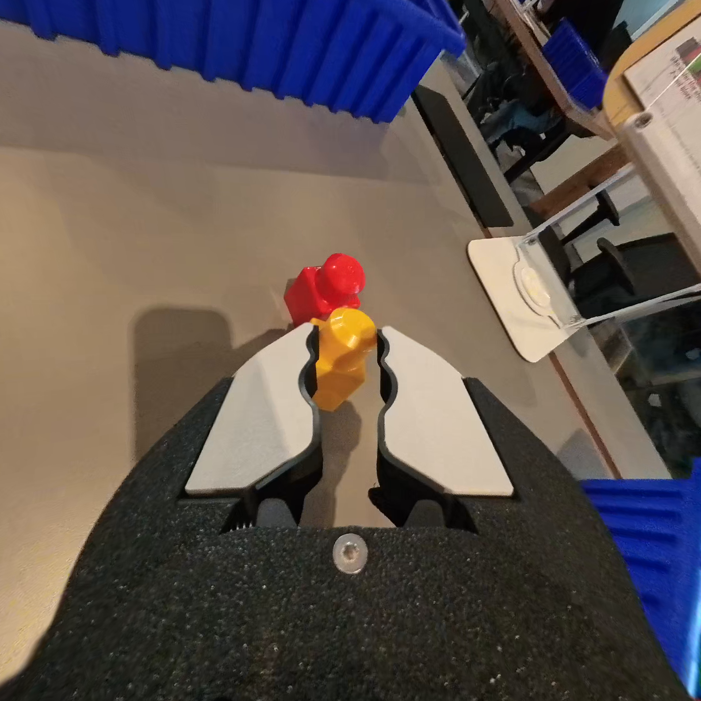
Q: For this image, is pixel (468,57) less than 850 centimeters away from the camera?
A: Yes.
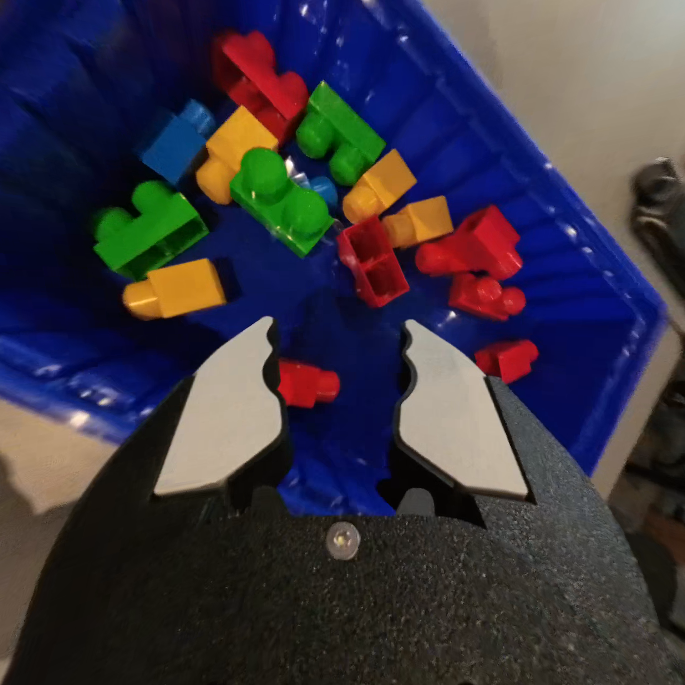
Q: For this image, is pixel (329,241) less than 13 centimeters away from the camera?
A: No.
